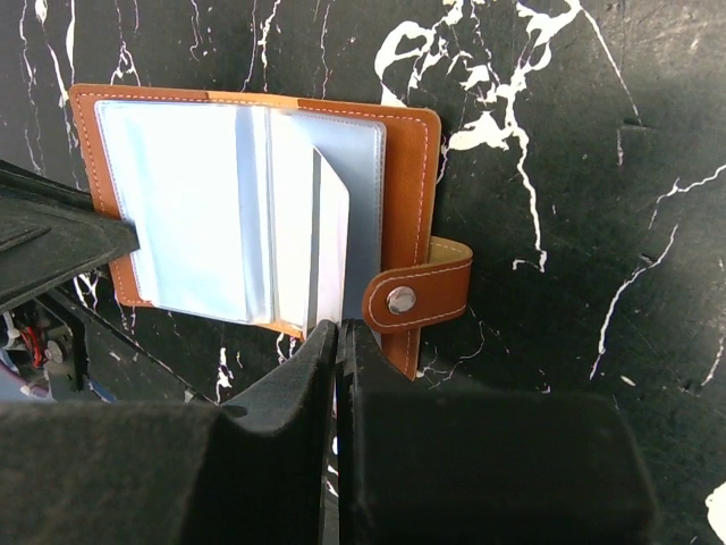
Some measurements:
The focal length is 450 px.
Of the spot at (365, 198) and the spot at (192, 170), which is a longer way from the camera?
The spot at (192, 170).
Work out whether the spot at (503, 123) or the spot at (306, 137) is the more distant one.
The spot at (306, 137).
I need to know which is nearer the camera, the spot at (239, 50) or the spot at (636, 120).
The spot at (636, 120).
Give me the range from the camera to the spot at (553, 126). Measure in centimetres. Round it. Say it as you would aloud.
Thirteen centimetres.
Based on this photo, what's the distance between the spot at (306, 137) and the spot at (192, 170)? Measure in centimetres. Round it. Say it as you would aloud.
Five centimetres.
